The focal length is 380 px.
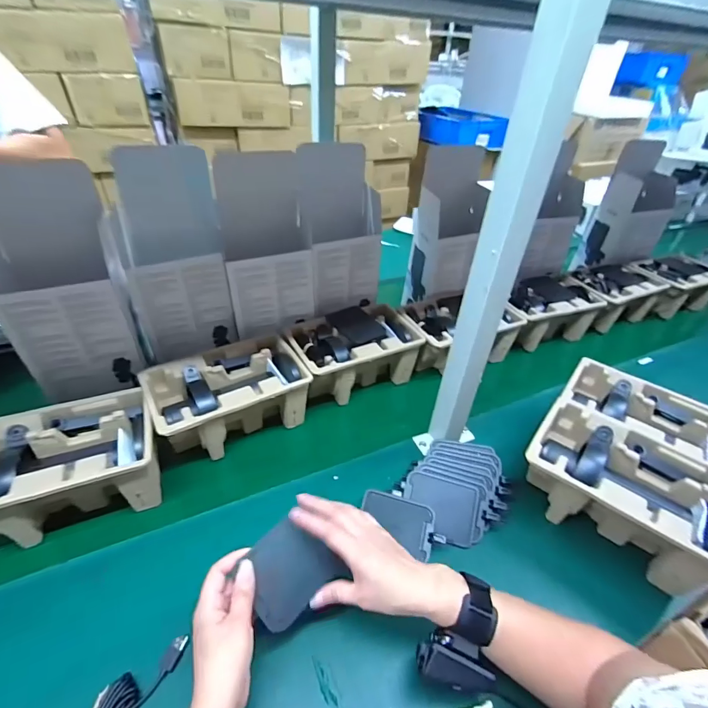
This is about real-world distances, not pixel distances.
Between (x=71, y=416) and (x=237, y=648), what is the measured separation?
0.394 meters

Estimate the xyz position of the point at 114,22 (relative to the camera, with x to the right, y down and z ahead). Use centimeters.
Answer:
(-83.7, -115.9, 134.1)

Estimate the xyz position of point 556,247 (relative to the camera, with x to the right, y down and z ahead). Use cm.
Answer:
(48.7, -25.6, 92.2)

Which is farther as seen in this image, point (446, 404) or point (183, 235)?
point (183, 235)

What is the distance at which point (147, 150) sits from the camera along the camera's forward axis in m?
0.647

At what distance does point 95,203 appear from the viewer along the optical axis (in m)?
0.586

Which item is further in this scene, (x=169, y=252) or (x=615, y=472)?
(x=169, y=252)

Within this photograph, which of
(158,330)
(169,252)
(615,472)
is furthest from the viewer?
(169,252)

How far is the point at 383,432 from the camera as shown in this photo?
2.414ft

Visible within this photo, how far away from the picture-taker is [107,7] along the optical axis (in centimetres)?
130.0

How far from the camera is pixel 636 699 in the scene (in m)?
0.229

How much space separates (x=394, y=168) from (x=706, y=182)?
141.4 centimetres

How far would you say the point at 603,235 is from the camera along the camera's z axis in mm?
1031

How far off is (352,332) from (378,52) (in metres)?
1.742

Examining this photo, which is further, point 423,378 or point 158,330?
point 423,378

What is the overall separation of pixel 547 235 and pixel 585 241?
0.276m

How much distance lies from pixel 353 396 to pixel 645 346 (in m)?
0.861

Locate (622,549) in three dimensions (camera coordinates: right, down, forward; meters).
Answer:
(0.356, 0.259, 0.507)

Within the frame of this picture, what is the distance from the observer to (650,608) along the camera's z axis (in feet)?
1.525

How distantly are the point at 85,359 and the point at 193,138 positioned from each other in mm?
1534

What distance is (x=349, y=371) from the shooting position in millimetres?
642

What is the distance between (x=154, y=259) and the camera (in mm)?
728

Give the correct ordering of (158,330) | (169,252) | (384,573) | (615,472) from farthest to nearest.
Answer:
(169,252), (158,330), (615,472), (384,573)
